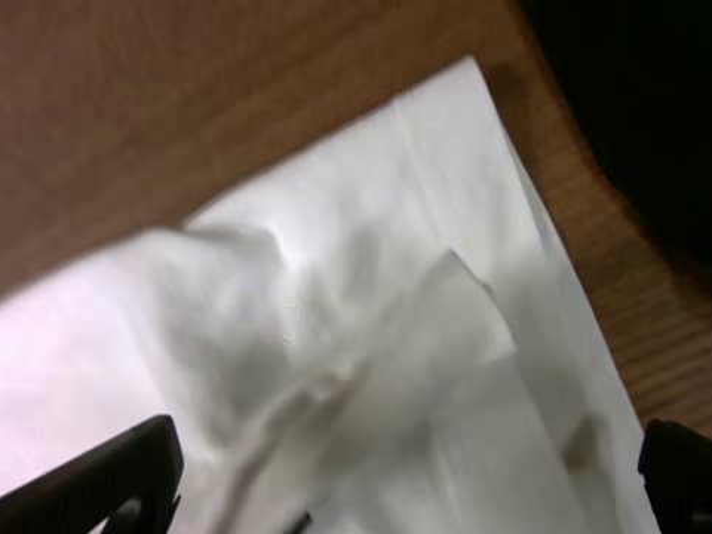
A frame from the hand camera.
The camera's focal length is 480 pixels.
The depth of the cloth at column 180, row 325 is 153 mm.
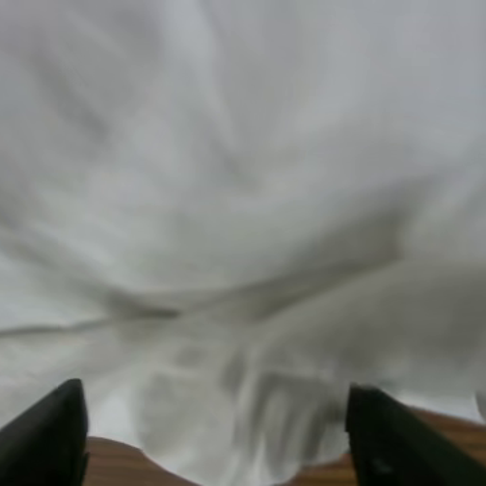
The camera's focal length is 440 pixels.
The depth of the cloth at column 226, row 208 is 116 mm.
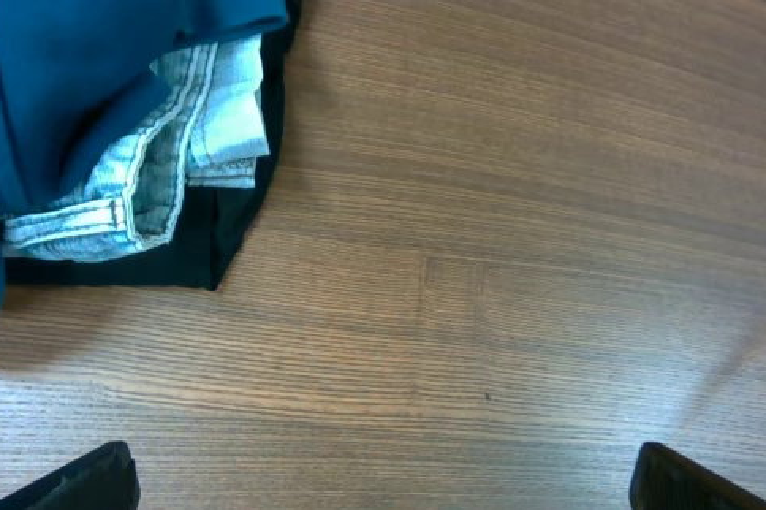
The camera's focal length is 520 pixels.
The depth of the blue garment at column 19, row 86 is 161 mm.
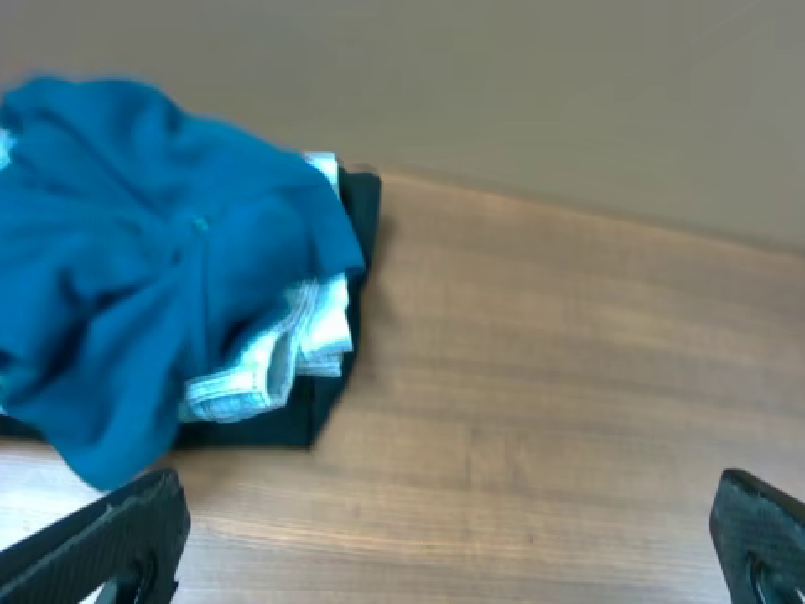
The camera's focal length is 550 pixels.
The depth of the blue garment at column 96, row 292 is 290 mm.
